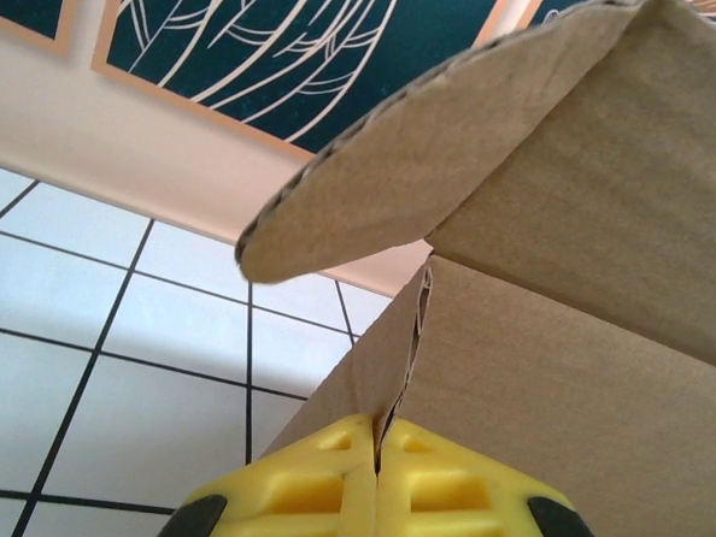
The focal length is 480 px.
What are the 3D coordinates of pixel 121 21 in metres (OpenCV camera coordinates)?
(-0.207, -0.217, 0.418)

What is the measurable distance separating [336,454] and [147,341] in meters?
0.287

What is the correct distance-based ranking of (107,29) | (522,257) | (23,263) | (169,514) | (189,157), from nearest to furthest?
(522,257), (169,514), (23,263), (107,29), (189,157)

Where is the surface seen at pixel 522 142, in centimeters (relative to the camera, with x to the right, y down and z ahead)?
(3.3, -2.5, 9.4)

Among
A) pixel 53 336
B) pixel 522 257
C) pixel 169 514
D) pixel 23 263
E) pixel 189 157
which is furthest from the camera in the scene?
pixel 189 157

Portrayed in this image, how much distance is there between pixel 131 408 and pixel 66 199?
0.242 m

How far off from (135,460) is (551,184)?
0.812ft

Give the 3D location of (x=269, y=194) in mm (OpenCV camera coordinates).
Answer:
(-96, -80, 520)

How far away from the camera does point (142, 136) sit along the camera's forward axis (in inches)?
18.41

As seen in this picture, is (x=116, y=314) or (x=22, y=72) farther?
(x=22, y=72)

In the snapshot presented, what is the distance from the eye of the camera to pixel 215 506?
0.062 m

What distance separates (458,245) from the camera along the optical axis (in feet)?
0.359

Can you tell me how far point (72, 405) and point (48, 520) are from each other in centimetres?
6.6

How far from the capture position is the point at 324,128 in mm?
495

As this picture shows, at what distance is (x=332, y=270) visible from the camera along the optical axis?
1.853 ft

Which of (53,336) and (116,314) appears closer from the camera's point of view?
(53,336)

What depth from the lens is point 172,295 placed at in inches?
14.98

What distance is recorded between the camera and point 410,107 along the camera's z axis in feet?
0.239

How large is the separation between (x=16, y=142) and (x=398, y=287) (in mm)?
429

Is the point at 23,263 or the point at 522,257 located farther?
the point at 23,263

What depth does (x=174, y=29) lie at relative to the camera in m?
0.428

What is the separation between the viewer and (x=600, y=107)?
0.092 m

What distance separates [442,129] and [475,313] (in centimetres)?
6.1
